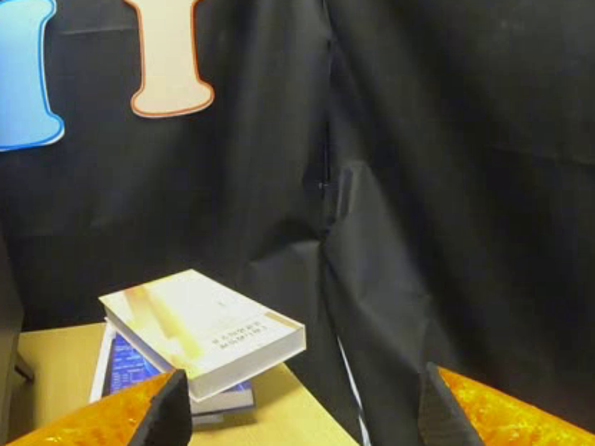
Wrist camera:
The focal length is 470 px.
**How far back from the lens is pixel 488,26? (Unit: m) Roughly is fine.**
0.53 metres

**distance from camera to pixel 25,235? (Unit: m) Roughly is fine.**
0.70 metres

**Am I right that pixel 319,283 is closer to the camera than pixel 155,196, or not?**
no

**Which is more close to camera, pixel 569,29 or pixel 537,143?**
pixel 569,29

